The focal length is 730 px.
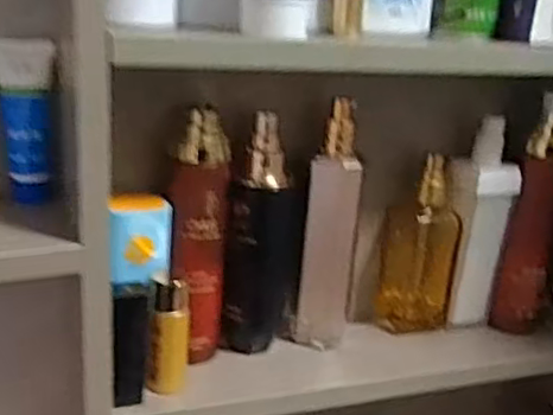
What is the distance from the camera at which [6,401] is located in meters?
0.498

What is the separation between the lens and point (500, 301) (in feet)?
1.891

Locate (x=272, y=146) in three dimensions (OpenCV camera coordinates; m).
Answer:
(-0.003, -0.040, 0.473)

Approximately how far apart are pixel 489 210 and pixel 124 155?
271 mm

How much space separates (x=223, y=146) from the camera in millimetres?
455

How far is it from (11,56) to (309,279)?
0.808 feet

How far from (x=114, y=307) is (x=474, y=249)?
0.285 m

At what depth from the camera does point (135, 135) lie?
0.451 meters

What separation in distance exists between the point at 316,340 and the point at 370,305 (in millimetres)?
72

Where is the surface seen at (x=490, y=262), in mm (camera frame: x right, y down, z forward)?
(162, 42, 566)

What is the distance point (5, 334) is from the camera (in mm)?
484

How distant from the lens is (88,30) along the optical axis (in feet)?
1.145

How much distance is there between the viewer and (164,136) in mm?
463

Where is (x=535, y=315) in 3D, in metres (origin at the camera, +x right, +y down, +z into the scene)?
(0.197, 0.083, 0.573)

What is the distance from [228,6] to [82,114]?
4.60 inches

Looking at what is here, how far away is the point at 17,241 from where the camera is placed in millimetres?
452

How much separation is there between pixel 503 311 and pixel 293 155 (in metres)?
0.208

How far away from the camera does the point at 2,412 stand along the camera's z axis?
0.501m
